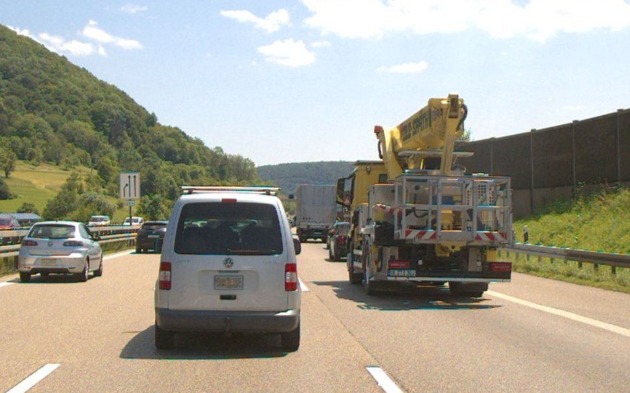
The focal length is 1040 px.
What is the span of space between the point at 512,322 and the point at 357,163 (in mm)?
11480

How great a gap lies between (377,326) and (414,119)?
794cm

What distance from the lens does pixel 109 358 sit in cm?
1144

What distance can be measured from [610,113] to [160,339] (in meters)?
35.7

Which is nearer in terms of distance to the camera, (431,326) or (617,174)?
(431,326)

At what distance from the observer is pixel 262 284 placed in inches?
457

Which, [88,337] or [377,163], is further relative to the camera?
[377,163]

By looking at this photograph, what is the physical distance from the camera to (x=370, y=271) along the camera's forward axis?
21816 millimetres

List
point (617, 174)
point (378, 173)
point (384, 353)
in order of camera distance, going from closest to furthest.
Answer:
point (384, 353)
point (378, 173)
point (617, 174)

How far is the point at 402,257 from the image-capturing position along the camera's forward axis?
20.9 m

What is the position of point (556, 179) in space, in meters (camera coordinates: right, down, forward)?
(11.53, -0.76, 50.65)

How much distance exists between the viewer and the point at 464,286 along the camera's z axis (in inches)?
844

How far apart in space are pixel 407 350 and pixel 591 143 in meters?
36.0

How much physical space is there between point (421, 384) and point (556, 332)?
17.9ft

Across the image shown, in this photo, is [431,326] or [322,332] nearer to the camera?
[322,332]

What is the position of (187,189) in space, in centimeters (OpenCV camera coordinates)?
(-162, -8, 1315)

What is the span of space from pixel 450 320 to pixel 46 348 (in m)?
6.58

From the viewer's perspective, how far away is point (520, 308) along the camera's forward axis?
1861cm

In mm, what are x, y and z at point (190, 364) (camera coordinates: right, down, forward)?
(-1311, 1703, 10974)

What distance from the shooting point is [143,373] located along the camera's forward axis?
33.8ft

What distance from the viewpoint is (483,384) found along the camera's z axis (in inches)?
389

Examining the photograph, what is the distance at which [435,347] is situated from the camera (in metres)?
12.7

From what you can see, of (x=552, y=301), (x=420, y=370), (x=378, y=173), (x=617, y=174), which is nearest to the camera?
(x=420, y=370)
